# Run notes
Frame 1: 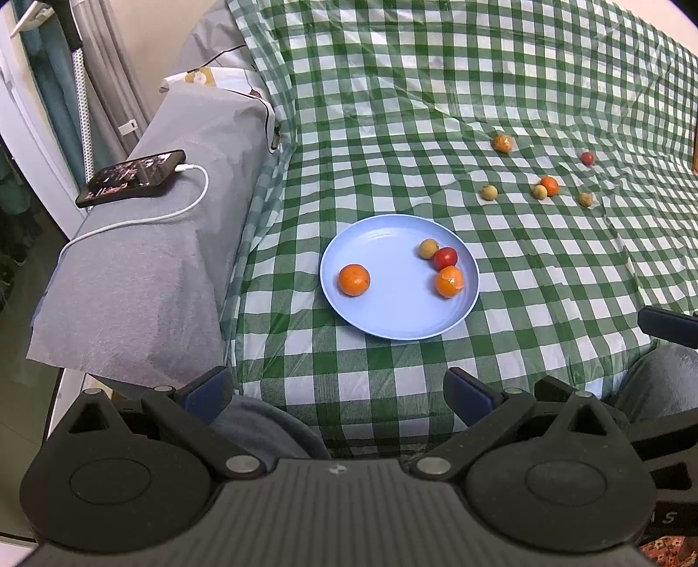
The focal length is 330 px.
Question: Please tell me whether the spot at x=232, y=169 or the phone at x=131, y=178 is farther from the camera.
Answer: spot at x=232, y=169

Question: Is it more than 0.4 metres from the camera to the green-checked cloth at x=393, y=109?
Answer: Yes

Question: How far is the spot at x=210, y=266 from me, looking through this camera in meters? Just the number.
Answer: 0.351

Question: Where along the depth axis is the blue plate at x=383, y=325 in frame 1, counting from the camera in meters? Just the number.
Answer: 0.371

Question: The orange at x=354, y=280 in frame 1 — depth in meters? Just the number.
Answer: 0.380

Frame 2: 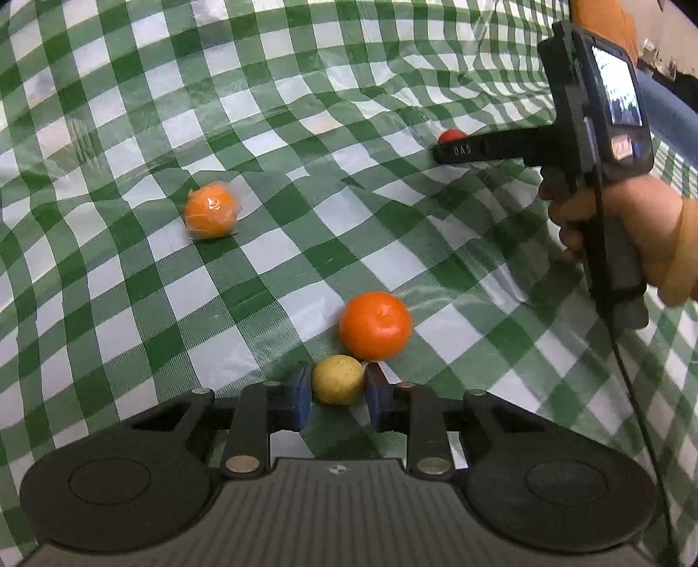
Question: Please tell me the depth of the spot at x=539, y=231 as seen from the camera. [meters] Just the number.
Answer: 0.230

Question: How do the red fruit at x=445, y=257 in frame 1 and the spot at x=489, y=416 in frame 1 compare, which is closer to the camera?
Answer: spot at x=489, y=416 in frame 1

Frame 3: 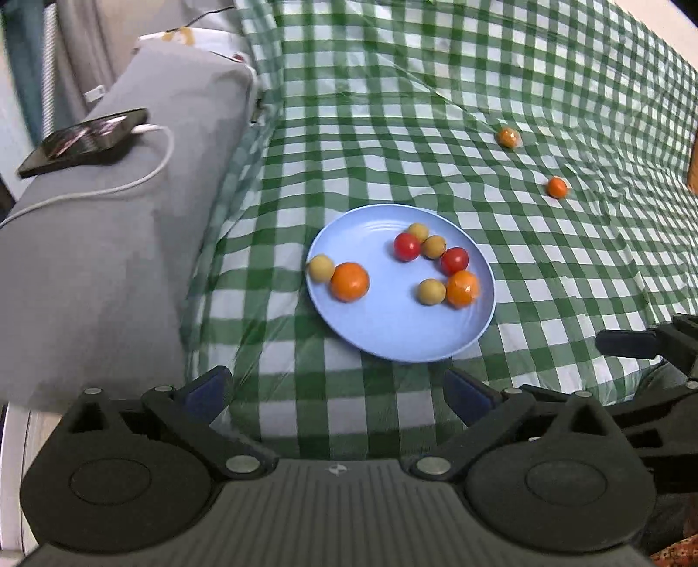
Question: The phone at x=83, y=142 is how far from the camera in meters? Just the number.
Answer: 0.206

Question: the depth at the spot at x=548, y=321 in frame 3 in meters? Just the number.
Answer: 0.319

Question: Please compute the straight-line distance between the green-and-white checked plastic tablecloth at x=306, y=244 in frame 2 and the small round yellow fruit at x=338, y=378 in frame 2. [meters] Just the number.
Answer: 0.105

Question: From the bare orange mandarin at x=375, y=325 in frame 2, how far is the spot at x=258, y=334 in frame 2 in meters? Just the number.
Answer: 0.066

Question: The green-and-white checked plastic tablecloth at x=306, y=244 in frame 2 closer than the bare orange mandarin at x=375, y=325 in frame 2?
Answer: No

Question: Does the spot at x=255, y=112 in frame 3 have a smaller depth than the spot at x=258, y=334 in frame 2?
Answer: No

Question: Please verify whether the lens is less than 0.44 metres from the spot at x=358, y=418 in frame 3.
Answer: Yes

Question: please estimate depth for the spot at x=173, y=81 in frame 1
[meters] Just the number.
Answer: 0.485

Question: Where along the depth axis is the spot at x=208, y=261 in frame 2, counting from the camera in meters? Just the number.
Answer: 0.208

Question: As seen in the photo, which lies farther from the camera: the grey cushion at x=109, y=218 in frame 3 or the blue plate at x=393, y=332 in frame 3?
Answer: blue plate

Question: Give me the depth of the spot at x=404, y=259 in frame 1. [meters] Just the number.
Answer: 0.425

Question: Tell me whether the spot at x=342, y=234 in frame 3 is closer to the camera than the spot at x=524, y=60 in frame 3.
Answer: Yes

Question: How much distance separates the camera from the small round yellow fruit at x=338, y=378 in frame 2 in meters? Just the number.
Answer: 0.142

